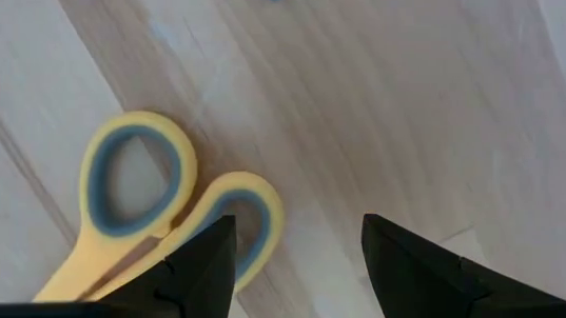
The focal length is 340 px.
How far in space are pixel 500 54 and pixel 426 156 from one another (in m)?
0.043

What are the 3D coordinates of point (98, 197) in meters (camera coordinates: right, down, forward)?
(-0.070, 0.014, 0.124)

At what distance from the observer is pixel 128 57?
12.0 centimetres

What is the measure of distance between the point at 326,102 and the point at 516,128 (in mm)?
72

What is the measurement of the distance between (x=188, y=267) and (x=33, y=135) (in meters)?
0.097

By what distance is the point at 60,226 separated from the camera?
0.426ft

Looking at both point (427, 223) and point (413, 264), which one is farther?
point (427, 223)

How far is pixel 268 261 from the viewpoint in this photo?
0.136 metres

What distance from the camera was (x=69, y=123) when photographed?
12.3 centimetres

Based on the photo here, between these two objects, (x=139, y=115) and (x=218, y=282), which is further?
(x=139, y=115)

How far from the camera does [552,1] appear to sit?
123 mm

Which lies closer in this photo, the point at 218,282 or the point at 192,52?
the point at 218,282

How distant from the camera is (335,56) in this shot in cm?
12.3

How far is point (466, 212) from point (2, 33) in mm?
184

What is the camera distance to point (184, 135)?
0.124m

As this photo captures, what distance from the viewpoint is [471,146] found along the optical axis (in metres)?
0.131

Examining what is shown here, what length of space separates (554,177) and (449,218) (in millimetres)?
42

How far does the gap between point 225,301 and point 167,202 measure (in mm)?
51

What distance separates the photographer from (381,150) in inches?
5.11

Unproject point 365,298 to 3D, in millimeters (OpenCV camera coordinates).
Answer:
(34, 58, 141)

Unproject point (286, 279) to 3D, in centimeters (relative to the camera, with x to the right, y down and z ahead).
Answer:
(0.1, 4.9, 13.8)
